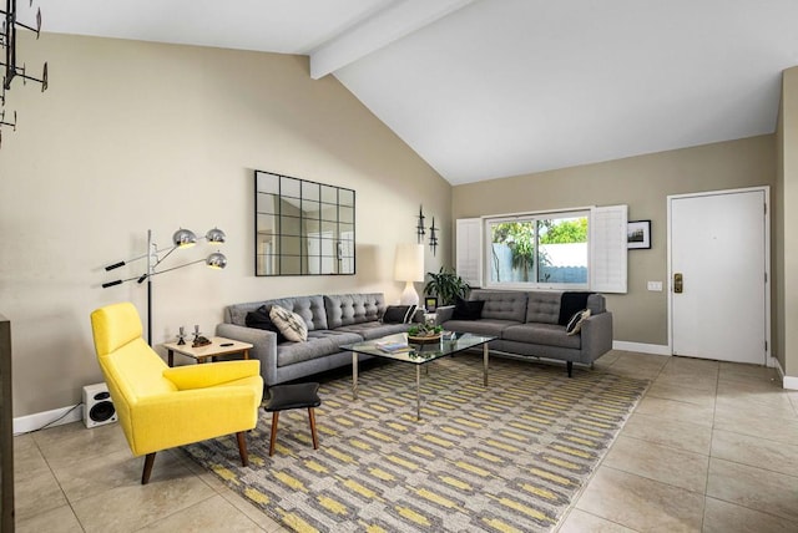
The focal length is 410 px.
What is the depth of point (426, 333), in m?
3.820
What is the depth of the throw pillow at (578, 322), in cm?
439.1
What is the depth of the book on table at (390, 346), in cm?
375.8
